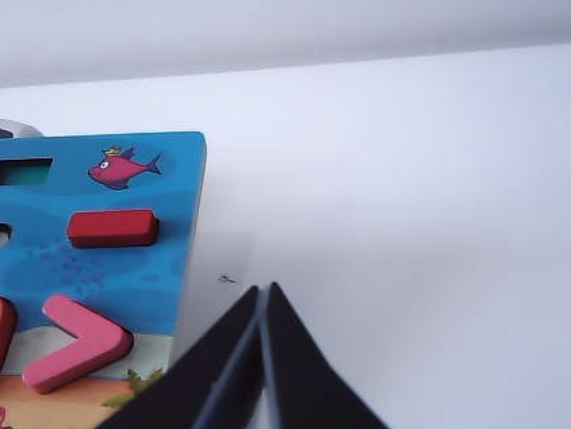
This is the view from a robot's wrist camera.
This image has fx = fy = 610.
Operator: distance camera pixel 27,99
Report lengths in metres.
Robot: 0.553 metres
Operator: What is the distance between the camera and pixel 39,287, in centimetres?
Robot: 23.6 centimetres
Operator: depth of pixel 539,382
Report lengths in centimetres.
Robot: 23.8 centimetres
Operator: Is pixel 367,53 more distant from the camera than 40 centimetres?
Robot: yes
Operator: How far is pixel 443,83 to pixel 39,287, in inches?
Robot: 13.9 inches
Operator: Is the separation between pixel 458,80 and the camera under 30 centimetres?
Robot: no
